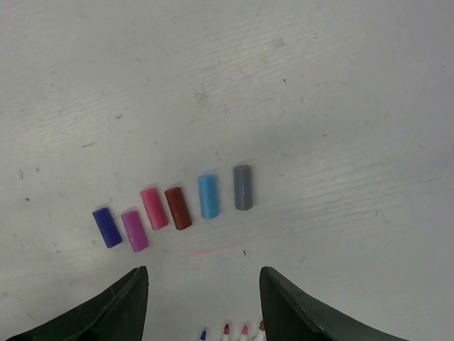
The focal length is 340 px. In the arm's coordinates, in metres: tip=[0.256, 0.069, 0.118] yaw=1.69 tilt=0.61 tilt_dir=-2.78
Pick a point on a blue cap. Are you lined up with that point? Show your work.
Blue cap: at (208, 182)
Going straight down, the gripper lands at: (228, 197)
Error right in the image ~ -0.014 m
Error up in the image ~ 0.013 m
Image right, in the arm's axes = (cos(yaw), sin(yaw)) = (cos(1.69), sin(1.69)) = (-0.119, 0.993)
Image up, in the arm's axes = (-sin(yaw), cos(yaw)) = (-0.993, -0.119)
Move = error right * image right + error up * image up = -0.014 * (-0.119, 0.993) + 0.013 * (-0.993, -0.119) = (-0.011, -0.015) m
Target = tip + move = (0.256, 0.069) + (-0.011, -0.015) = (0.245, 0.054) m
Length of the move = sqrt((-0.011)**2 + (-0.015)**2) = 0.019 m
Lined up (within 0.02 m)? 0.019 < 0.02, so yes
